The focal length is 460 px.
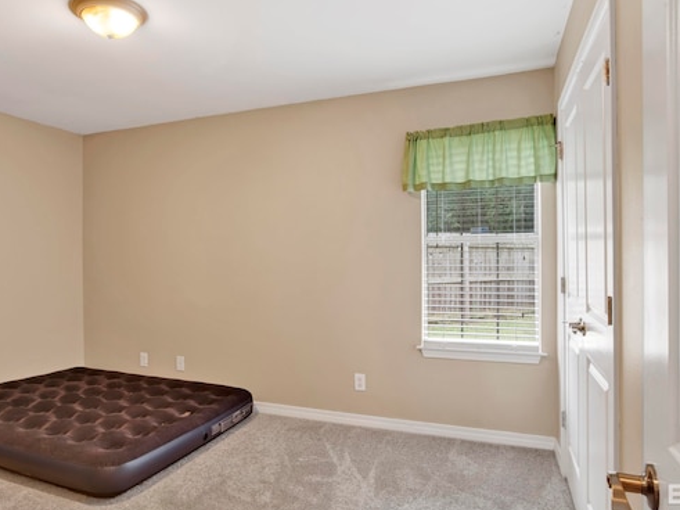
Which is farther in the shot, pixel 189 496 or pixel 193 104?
pixel 193 104

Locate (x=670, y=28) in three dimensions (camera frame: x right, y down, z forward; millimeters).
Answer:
(460, -316, 665)

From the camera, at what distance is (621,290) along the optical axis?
1462 millimetres

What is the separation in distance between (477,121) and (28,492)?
3521 millimetres

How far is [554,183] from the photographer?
9.98 ft

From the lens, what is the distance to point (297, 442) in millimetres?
3159

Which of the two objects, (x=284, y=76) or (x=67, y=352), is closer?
(x=284, y=76)

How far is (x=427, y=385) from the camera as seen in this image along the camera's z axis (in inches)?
131

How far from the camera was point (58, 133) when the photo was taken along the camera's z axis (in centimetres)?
423

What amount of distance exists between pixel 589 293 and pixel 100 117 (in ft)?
12.8

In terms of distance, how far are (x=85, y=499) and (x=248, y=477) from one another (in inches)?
34.0

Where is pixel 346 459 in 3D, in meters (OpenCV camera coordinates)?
(0.04, 1.28, 2.91)

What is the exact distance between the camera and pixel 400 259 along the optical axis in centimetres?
339

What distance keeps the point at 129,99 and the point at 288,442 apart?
281cm

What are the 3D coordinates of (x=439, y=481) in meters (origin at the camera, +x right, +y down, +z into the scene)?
(0.56, 1.28, 2.66)

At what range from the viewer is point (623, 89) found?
1379mm

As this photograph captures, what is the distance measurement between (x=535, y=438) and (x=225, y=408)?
2116 millimetres

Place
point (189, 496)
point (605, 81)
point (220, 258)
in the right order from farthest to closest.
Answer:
point (220, 258)
point (189, 496)
point (605, 81)

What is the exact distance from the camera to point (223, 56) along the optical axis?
9.09ft

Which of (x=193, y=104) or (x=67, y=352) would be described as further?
(x=67, y=352)

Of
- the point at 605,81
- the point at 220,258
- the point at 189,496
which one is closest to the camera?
the point at 605,81

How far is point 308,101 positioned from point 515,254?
192cm

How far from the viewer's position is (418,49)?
2771 millimetres
